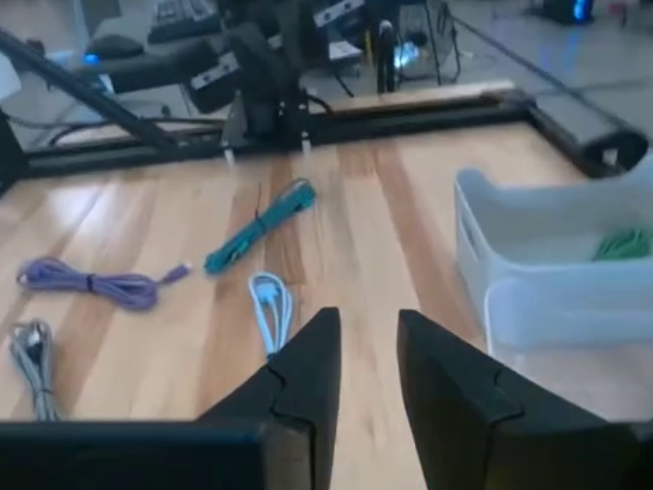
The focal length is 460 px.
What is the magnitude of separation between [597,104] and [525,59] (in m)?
0.915

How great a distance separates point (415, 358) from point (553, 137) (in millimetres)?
565

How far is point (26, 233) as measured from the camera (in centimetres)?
52.6

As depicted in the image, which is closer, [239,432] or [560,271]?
[239,432]

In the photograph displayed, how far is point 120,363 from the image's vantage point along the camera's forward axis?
0.353 metres

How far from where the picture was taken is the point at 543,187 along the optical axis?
0.395m

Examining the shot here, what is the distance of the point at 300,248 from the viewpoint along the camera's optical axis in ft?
1.479

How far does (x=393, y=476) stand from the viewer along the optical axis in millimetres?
264

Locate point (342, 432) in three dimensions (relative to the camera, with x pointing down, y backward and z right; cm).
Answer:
(11.9, -29.0, 1.0)

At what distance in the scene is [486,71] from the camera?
3170 millimetres

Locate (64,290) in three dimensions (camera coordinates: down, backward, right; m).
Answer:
(0.043, -0.433, -0.249)

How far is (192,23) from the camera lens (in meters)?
0.967

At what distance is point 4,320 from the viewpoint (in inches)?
16.01

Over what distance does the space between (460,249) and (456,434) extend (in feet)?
1.047

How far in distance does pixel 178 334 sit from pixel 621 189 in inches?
15.60

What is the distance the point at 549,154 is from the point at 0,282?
61.9 cm

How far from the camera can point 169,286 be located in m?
0.424

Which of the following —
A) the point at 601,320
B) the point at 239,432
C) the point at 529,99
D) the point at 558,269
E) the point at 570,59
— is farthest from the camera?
the point at 570,59

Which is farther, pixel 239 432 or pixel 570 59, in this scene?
pixel 570 59

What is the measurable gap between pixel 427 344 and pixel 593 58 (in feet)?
12.754

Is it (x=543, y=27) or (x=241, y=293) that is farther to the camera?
(x=543, y=27)

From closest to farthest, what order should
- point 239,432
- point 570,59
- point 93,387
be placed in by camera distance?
point 239,432 < point 93,387 < point 570,59

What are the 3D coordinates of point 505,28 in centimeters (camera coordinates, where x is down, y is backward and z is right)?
(-187.4, -396.6, 155.7)
